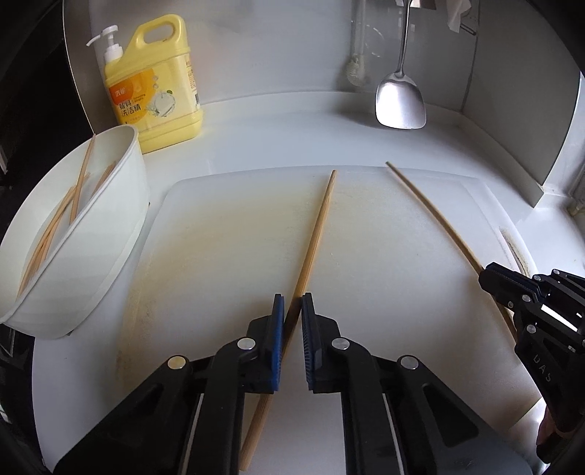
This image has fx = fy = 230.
The depth of the surface at x=140, y=204 is eighteen centimetres.
Taking depth into account, the surface at x=273, y=171 and the surface at x=176, y=135 are twenty centimetres apart.
Looking through the camera, the surface at x=465, y=191 is about twenty centimetres away.
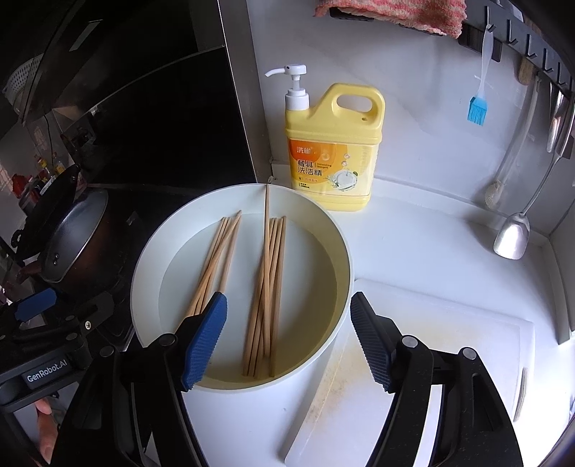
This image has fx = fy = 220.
The depth of the surface at x=205, y=140 is thirty-four centimetres.
Taking depth into account, the surface at x=146, y=229 and the surface at x=375, y=342 are forty-three centimetres apart.
Looking through the camera, the surface at x=375, y=342 is about eight centimetres away.
